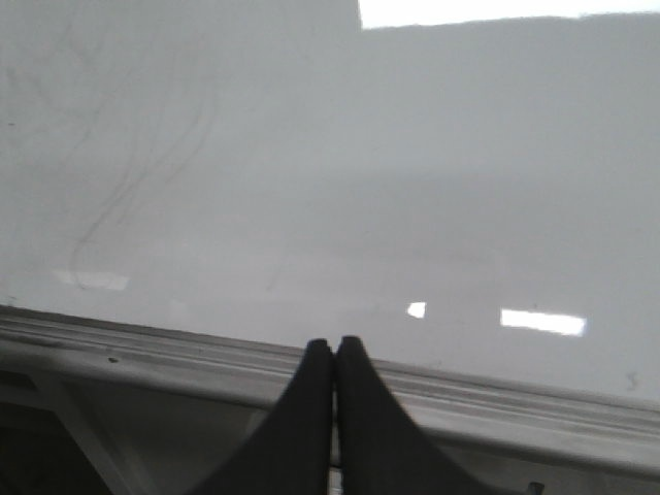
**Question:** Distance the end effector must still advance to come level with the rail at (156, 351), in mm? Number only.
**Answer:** 48

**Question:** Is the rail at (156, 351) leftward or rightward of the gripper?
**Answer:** left

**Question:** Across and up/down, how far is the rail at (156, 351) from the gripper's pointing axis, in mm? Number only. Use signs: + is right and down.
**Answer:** -60, 25

